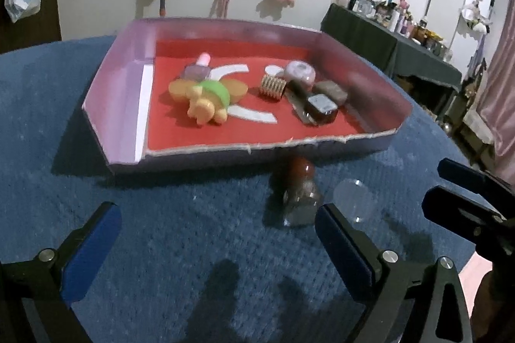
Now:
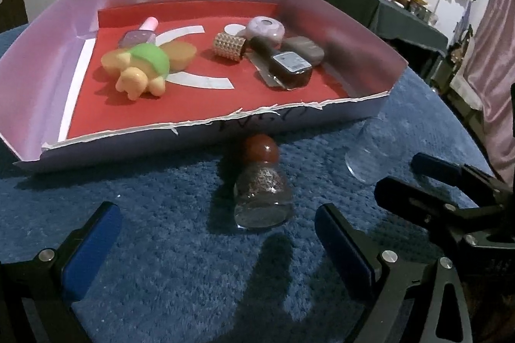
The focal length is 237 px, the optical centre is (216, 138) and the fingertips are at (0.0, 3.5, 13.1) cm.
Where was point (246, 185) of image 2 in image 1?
[293, 193]
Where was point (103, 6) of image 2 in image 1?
[161, 37]
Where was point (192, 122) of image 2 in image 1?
[261, 146]
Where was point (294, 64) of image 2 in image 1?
[324, 106]
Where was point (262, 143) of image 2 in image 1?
[303, 164]
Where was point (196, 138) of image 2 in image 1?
[255, 158]
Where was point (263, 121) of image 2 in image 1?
[305, 149]
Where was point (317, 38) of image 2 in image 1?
[341, 82]
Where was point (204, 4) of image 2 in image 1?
[247, 45]
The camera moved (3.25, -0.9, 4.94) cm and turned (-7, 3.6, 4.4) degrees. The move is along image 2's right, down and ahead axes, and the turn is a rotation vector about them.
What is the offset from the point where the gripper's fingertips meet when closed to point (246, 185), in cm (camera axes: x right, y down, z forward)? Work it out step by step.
In image 1: (293, 193)
Lens distortion: too large to triangulate
Depth ≈ 11.8 cm
Right of the camera = (x - centre x) × depth / focal length = (246 - 216) × 11.8 / 237 = 1.5 cm
Down from the camera = (y - centre y) × depth / focal length = (185 - 138) × 11.8 / 237 = 2.3 cm
From the fingertips = (right, down, depth) - fingertips = (1.5, 2.3, 11.8) - (0.0, 3.5, 13.1) = (1.5, -1.2, -1.3) cm
Between the fingers? maybe
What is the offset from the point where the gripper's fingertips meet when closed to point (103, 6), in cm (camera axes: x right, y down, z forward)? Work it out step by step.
In image 1: (161, 37)
Lens distortion: too large to triangulate
Depth ≈ 24.0 cm
Right of the camera ≈ -14.3 cm
Down from the camera ≈ -16.6 cm
From the fingertips = (right, down, depth) - fingertips = (-14.3, -16.6, 24.0) - (0.0, 3.5, 13.1) = (-14.3, -20.1, 10.9) cm
Between the fingers? no
